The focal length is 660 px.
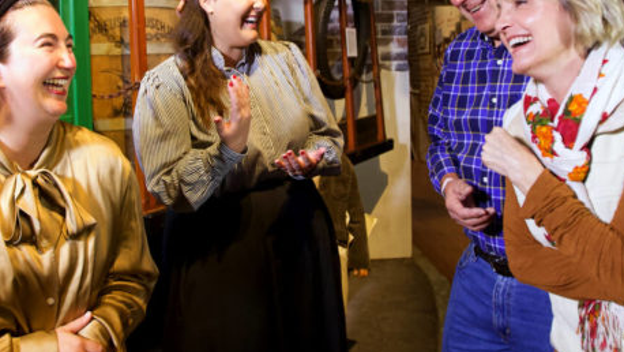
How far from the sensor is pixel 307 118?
2314 millimetres

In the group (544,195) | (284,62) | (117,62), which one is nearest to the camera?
(544,195)

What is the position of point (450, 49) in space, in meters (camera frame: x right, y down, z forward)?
(0.45, -0.42, 2.18)

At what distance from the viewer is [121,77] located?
408cm

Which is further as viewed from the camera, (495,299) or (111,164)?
(495,299)

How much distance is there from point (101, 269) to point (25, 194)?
0.85 ft

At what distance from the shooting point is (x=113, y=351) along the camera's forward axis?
1398 millimetres

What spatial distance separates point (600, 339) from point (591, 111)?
452 millimetres

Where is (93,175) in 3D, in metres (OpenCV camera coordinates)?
(-0.48, 0.00, 1.42)

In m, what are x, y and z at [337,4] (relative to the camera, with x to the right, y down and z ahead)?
(0.23, -1.63, 6.17)

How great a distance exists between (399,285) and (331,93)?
1701mm

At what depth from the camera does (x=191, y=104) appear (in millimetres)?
2027

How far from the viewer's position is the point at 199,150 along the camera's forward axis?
1950 millimetres

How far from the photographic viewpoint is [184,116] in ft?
6.58

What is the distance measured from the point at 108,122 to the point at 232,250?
224 centimetres

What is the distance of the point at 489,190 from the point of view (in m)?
1.94

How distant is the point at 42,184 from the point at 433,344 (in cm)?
338

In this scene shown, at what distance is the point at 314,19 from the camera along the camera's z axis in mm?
5502

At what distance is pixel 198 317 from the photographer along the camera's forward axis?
2116 millimetres

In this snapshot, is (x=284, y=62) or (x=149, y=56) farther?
(x=149, y=56)

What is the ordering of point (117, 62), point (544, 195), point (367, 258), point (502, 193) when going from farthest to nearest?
point (117, 62)
point (367, 258)
point (502, 193)
point (544, 195)

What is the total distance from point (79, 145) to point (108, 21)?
115 inches

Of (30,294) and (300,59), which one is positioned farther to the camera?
(300,59)
